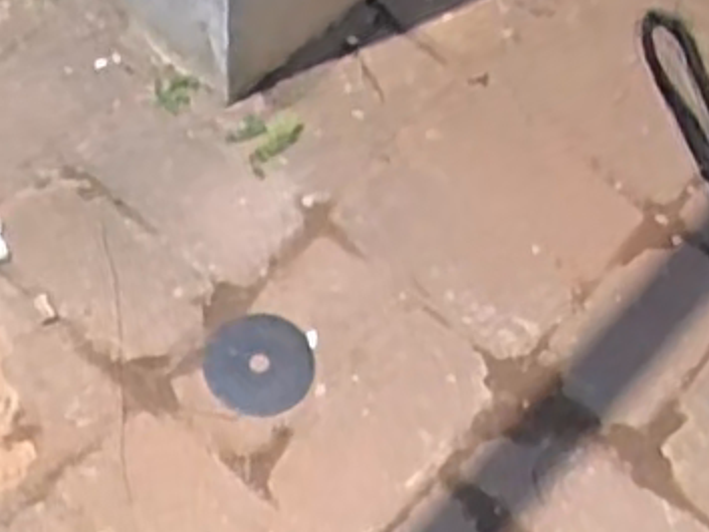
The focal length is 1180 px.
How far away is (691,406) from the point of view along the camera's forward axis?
98.0 centimetres

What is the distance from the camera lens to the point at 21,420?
2.976ft

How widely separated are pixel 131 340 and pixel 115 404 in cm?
5.6

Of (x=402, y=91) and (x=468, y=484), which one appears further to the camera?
(x=402, y=91)

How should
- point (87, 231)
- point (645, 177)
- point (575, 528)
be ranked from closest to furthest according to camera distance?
point (575, 528), point (87, 231), point (645, 177)

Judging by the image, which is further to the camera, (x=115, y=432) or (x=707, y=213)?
(x=707, y=213)

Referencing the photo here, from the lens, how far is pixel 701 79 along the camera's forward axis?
1.167 meters

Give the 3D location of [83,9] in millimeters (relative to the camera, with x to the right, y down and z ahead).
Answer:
(-262, -248, 1130)

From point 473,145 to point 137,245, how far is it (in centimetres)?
32.3

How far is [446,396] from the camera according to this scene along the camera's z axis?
0.959m

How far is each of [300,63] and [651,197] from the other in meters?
0.348

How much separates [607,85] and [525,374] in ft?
1.117

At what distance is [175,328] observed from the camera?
3.163ft

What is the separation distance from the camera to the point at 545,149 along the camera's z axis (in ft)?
3.621

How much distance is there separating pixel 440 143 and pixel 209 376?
12.39 inches

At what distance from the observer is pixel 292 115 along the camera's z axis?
1079 mm

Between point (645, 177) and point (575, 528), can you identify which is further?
point (645, 177)

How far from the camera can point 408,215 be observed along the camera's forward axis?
1052 millimetres

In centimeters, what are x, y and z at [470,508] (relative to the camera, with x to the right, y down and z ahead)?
(9.0, 18.9, 91.3)

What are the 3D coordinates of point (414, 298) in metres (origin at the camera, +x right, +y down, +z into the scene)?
(0.051, 0.027, 1.000)

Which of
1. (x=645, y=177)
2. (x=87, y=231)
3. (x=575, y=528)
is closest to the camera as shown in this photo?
(x=575, y=528)

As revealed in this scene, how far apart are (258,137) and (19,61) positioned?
238mm

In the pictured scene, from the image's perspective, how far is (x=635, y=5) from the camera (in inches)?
47.57
